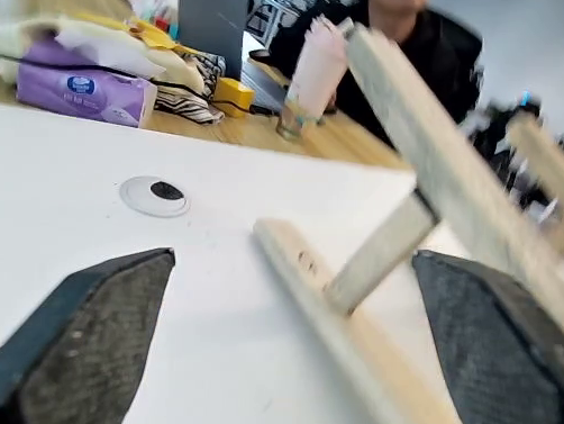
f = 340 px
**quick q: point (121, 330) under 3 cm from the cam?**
no

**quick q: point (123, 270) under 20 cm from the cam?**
yes

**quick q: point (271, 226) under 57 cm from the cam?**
yes

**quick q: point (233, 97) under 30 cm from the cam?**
no

